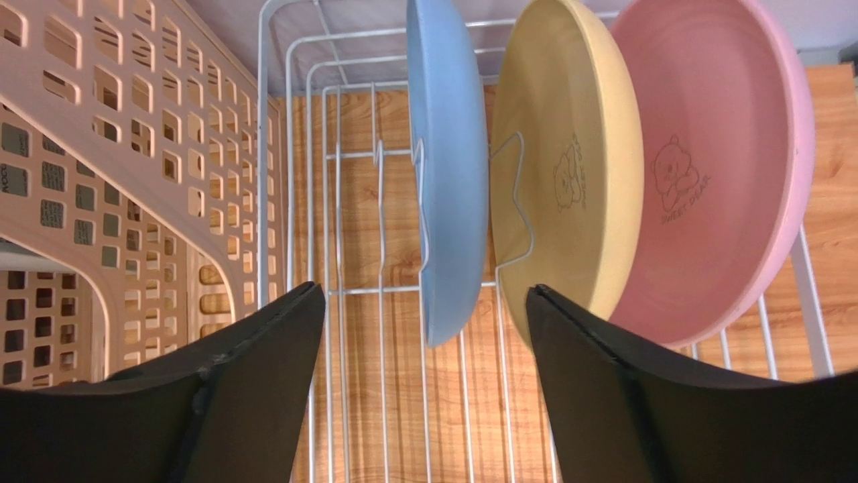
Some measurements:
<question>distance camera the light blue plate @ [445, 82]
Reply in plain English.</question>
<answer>161mm.</answer>
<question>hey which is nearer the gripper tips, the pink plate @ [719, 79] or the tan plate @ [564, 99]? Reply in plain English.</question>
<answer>Closer one's the tan plate.</answer>
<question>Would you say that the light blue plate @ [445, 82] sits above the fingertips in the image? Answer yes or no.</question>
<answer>Yes.</answer>
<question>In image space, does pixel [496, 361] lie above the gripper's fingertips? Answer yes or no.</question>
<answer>No.</answer>
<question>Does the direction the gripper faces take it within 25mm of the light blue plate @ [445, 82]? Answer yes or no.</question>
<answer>No.</answer>
